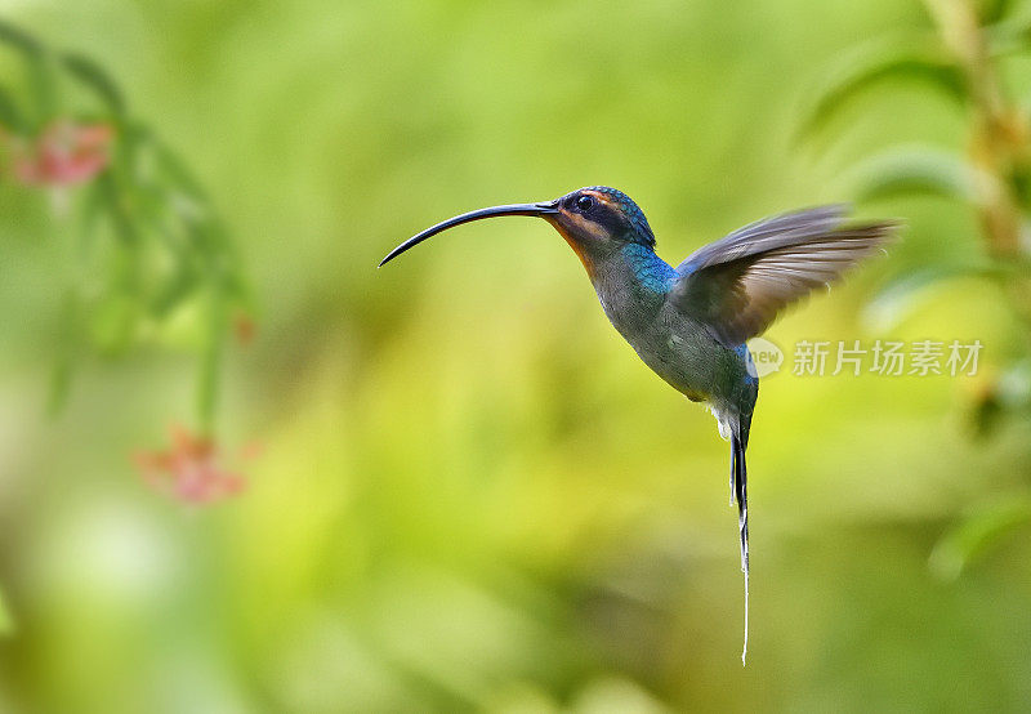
the hovering hummingbird at (697, 298) depth estimate:
36.3 cm
the hovering hummingbird at (697, 298) grasp width:
7.0 cm
